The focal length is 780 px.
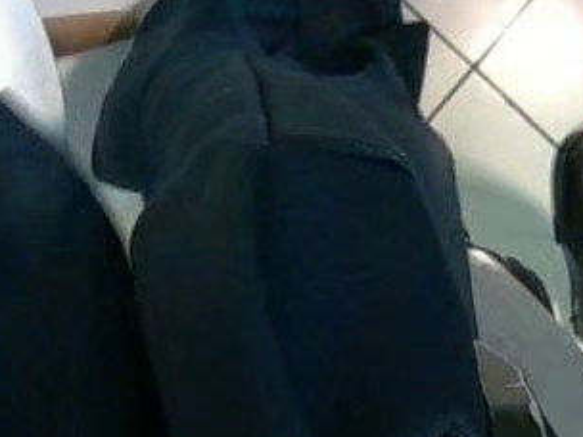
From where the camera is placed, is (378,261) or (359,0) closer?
(378,261)

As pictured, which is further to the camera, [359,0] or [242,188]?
[359,0]

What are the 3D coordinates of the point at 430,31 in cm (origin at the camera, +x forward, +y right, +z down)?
(64.2, 11.4, -15.2)

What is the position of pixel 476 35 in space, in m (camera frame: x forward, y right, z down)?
(0.649, 0.154, -0.152)

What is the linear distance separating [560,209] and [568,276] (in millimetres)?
64

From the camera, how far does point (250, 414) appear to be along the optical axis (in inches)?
2.91

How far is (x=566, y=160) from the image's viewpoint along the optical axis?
64.7 cm

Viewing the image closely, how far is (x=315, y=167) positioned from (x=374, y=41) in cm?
54.8

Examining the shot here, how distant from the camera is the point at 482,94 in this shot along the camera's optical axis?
65.6 cm

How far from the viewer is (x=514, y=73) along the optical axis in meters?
0.653

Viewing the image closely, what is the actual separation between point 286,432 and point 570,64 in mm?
645

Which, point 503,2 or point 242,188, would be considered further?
point 503,2

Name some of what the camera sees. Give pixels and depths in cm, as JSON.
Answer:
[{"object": "dark navy garment", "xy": [244, 294], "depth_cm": 8.6}]

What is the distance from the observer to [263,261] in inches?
3.48

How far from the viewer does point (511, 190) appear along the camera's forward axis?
665 millimetres

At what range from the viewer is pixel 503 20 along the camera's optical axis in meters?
0.648

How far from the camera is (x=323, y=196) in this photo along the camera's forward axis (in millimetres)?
94

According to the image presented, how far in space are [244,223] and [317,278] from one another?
0.41 inches
